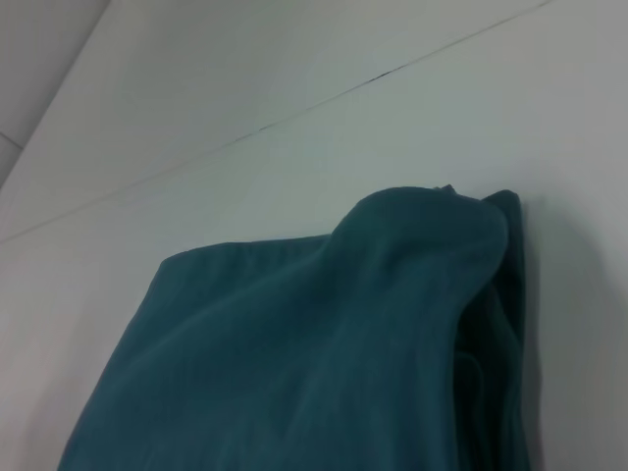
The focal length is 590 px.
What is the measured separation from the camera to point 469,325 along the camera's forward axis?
0.251 m

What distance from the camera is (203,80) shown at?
0.629m

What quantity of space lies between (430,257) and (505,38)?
0.548 feet

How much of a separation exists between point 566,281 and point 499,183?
0.226 feet

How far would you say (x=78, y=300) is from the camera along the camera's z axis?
524 millimetres

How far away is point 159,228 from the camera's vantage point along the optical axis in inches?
19.91

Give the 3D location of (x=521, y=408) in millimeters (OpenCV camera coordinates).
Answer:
(78, 66, 233)

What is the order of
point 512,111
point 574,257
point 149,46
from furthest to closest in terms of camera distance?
point 149,46
point 512,111
point 574,257

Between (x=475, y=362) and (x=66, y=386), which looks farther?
(x=66, y=386)

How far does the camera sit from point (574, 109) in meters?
0.295

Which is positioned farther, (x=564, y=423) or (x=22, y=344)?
(x=22, y=344)

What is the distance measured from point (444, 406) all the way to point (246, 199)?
264 mm

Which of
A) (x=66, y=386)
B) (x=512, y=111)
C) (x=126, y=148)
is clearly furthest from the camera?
(x=126, y=148)

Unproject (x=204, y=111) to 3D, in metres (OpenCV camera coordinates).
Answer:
(-0.113, -0.125, 0.586)

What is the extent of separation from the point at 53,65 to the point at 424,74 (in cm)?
86.2

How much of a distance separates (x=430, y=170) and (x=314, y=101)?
0.514ft

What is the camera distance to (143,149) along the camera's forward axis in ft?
2.066

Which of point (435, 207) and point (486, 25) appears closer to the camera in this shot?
point (435, 207)

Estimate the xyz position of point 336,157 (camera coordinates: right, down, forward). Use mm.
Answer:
(11, -55, 401)

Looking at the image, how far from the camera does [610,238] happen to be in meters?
0.245

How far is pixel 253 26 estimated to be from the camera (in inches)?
24.65

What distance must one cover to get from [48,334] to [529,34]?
0.448 meters

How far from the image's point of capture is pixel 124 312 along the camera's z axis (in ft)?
1.516
